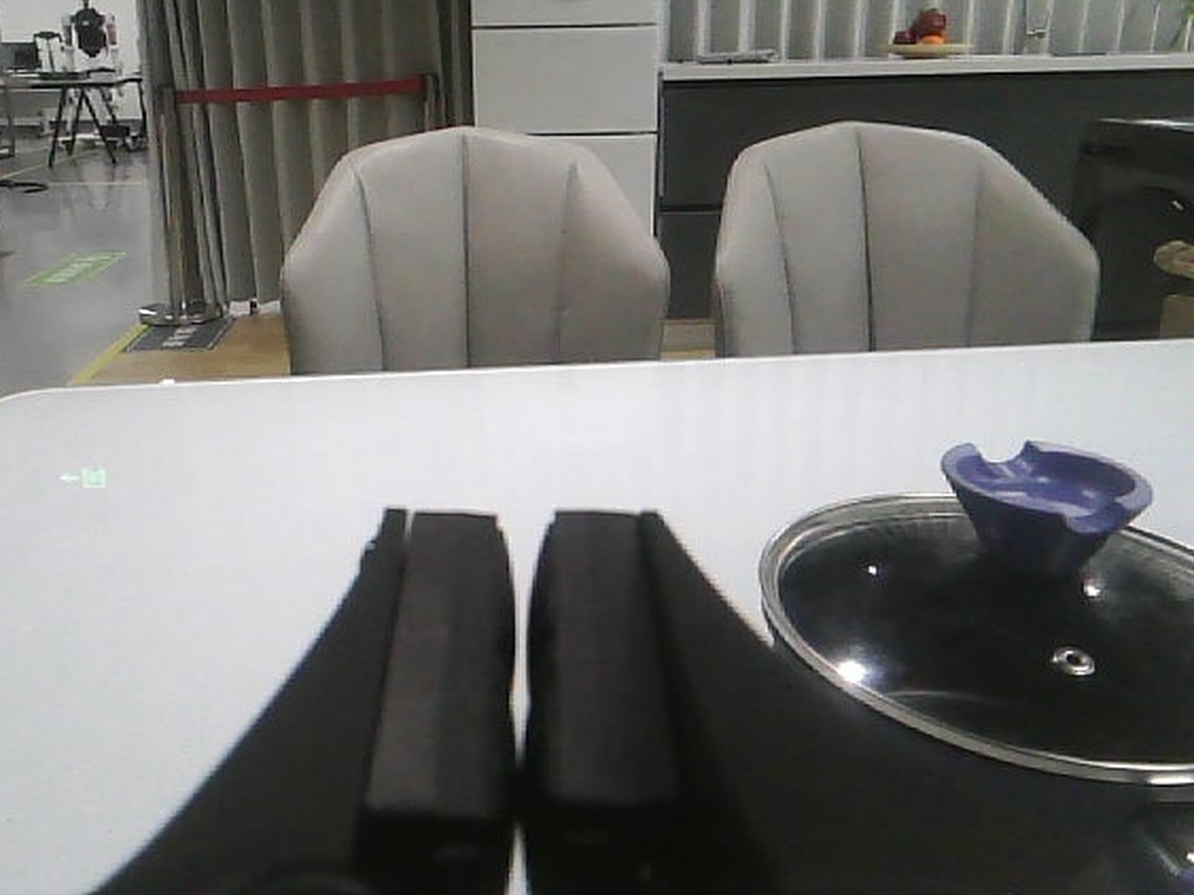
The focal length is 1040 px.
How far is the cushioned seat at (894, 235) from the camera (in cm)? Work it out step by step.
True size ≈ 42.3 cm
Opposite edges: (718, 242), (1077, 229)
Size in the image = √((1077 - 718)² + (242 - 229)²) = 359 px
Depth = focal length · true size / size in the image = 1040 · 42.3 / 359 = 122.5 cm
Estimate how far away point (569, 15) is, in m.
2.69
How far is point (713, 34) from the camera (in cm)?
326.3
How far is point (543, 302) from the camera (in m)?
1.27
